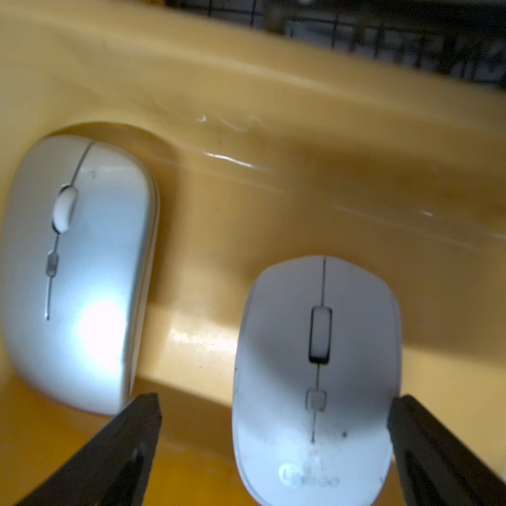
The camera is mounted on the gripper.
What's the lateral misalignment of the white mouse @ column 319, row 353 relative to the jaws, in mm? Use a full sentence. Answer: Centering the tool tip on the white mouse @ column 319, row 353 calls for a sideways translation of 13 millimeters right.
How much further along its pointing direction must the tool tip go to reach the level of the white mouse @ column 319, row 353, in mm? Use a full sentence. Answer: Only counting the approach direction, the white mouse @ column 319, row 353 is forward of the fingertip plane by 8 millimeters.
